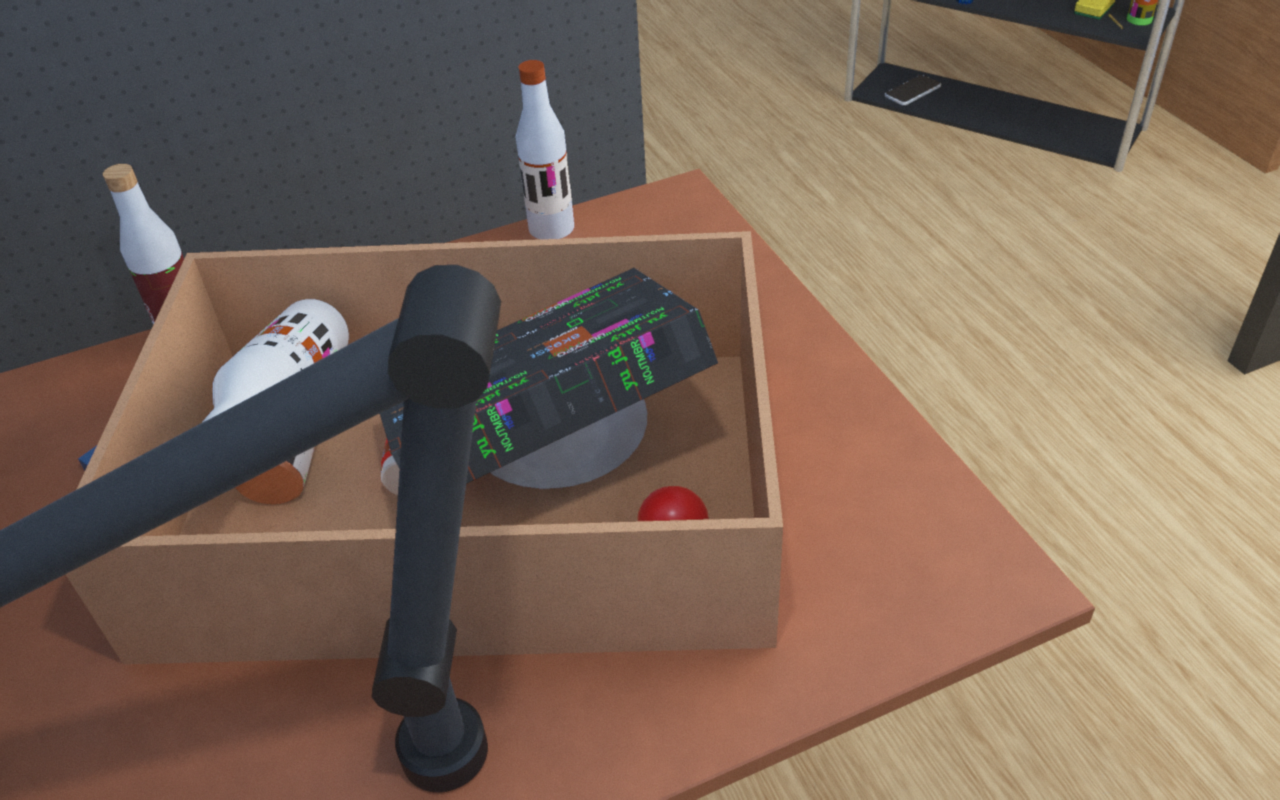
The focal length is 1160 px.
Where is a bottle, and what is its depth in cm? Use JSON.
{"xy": [144, 240], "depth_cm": 128.7}
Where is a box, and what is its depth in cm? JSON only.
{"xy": [578, 367], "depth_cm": 101.1}
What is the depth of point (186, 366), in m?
1.205
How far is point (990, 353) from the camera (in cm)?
233.2
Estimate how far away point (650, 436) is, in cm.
124.3
